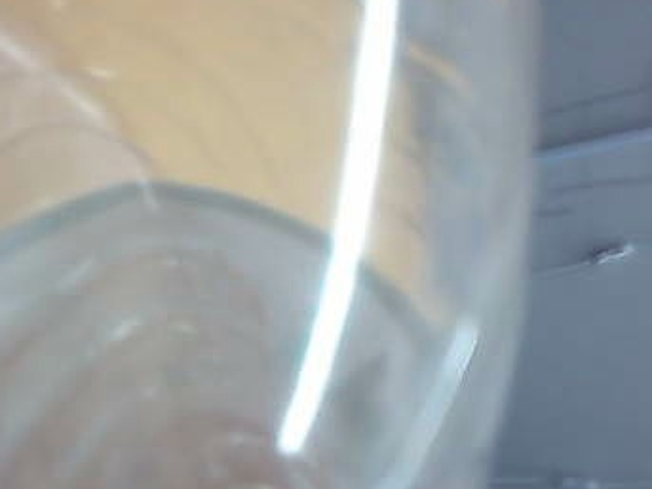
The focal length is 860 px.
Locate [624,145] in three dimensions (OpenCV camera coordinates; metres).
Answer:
(0.548, -0.182, 1.638)

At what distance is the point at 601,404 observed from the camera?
1.65 m

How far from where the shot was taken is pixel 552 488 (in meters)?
1.68

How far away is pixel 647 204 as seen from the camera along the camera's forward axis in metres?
1.62

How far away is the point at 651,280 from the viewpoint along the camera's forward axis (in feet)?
5.31

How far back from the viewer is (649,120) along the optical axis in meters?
1.62

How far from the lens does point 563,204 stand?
168.1cm

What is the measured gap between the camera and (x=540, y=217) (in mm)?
1697

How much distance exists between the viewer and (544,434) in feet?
5.54

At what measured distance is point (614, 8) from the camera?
5.385ft

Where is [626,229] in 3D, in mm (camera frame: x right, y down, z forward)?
(551, -28, 1636)

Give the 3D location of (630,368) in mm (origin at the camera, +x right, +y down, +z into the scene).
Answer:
(555, 226, 1629)
